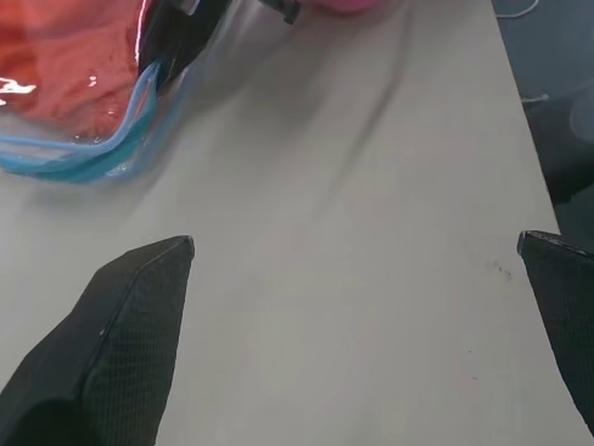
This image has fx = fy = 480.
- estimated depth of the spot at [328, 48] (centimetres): 31.5
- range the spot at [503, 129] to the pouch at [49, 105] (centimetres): 26.1
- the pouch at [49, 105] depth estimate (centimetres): 26.3
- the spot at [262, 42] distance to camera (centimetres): 31.7
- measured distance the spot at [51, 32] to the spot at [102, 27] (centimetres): 2.8
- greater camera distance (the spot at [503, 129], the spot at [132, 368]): spot at [503, 129]
